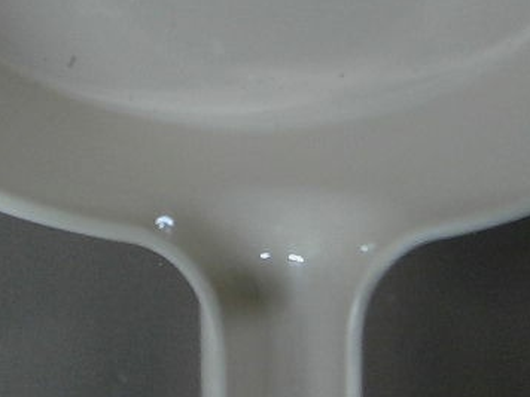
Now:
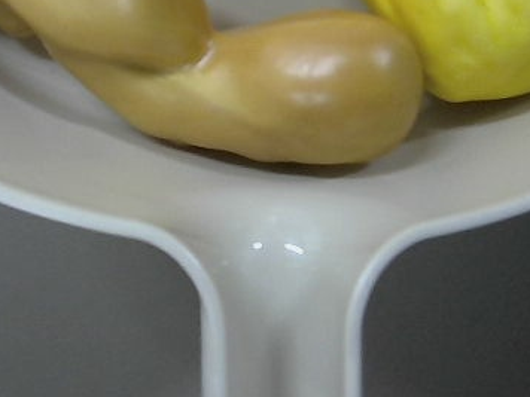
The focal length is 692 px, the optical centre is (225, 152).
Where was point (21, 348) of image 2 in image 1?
out of view
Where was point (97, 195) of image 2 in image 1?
moved
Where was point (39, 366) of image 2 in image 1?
out of view
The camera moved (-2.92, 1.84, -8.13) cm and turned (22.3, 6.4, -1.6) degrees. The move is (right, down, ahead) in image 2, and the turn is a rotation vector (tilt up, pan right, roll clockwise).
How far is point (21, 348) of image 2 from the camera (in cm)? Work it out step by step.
Match in image 1: out of view, so can't triangulate
Depth ≈ 25.6 cm
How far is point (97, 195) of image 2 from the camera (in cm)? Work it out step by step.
Match in image 1: it moved, so can't triangulate
Depth ≈ 13.0 cm
